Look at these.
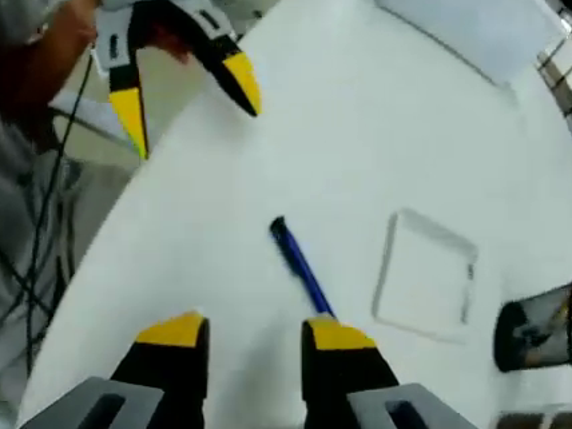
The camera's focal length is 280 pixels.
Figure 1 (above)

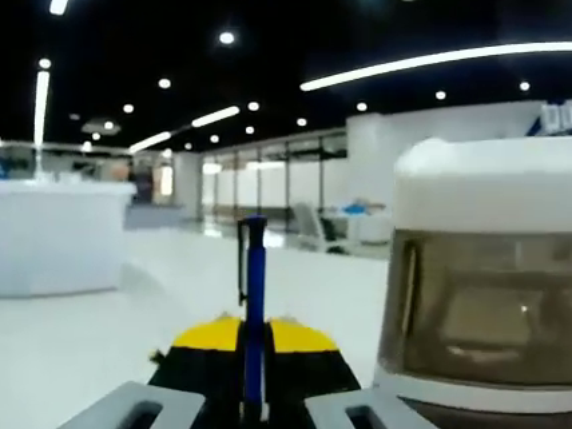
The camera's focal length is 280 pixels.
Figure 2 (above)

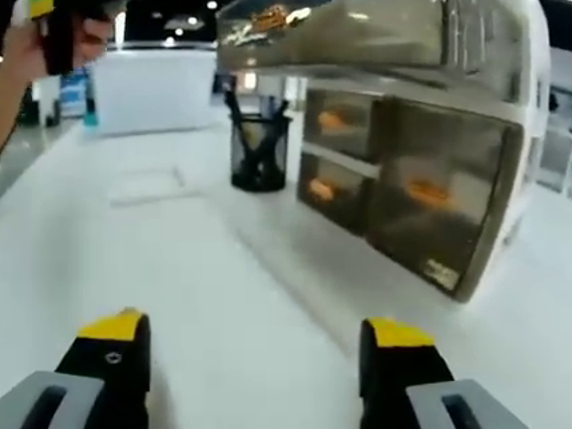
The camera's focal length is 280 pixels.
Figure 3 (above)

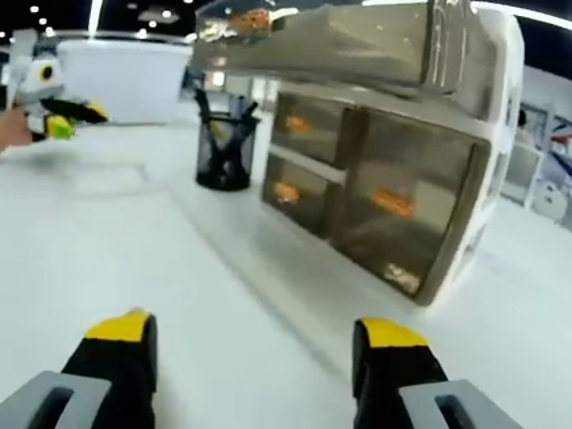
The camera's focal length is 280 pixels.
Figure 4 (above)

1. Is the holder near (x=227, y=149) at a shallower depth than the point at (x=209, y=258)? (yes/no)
no
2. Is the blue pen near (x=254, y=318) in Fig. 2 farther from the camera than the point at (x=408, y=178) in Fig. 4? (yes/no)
no
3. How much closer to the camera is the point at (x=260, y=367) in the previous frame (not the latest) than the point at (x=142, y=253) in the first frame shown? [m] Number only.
0.029
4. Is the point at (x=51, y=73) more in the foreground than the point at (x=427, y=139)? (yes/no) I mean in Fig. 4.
no
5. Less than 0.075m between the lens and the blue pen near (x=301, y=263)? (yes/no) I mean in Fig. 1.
no
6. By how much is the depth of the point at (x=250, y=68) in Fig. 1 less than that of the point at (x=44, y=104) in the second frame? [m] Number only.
3.179
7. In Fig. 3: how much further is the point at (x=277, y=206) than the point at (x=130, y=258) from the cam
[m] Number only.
0.129
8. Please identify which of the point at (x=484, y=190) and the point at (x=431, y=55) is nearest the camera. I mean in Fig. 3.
point at (x=431, y=55)
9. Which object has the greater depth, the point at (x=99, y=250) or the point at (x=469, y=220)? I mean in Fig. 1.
point at (x=469, y=220)
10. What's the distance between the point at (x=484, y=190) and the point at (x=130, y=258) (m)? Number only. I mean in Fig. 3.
0.270
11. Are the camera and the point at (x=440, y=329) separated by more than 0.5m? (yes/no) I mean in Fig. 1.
no
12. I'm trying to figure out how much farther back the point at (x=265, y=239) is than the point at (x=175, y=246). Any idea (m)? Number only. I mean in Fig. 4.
0.043
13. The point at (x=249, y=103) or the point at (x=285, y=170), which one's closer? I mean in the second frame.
point at (x=249, y=103)
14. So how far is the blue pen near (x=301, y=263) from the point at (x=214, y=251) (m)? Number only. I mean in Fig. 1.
0.057
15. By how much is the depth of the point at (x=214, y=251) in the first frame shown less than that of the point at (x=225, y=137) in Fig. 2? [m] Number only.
5.263
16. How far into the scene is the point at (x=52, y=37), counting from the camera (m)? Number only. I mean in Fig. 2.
1.866
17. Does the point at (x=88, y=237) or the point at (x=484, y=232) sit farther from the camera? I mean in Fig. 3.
point at (x=88, y=237)
